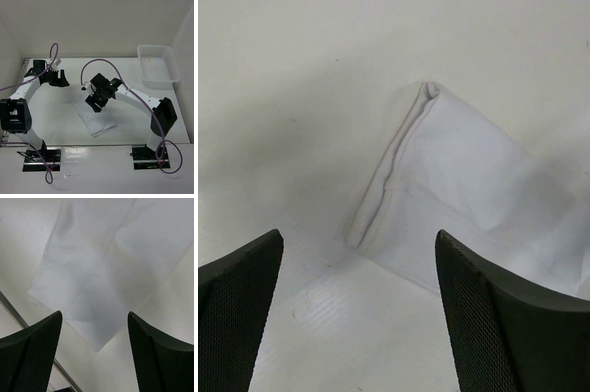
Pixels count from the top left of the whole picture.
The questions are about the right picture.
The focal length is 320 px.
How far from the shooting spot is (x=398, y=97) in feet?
0.969

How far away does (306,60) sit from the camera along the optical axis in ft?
0.838

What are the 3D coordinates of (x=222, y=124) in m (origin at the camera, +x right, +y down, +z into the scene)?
(-0.128, -0.053, 0.229)

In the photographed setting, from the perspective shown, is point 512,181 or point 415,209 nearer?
point 415,209

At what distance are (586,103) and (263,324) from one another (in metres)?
0.447

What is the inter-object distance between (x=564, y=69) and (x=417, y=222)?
0.264 meters

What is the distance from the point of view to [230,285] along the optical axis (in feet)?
0.300

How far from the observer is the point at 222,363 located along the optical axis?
0.086 meters

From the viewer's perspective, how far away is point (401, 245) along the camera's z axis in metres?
0.305

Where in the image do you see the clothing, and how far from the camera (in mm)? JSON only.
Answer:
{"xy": [477, 192], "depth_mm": 343}

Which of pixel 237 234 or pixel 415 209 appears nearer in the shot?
pixel 237 234

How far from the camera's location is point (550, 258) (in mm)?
405

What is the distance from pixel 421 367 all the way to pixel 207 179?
0.268 meters

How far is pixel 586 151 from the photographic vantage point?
1.391ft

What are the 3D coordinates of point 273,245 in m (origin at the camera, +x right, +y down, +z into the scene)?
(-0.052, 0.022, 0.134)

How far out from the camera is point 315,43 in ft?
0.847

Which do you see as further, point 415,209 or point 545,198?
point 545,198

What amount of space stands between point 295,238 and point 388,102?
0.145 meters
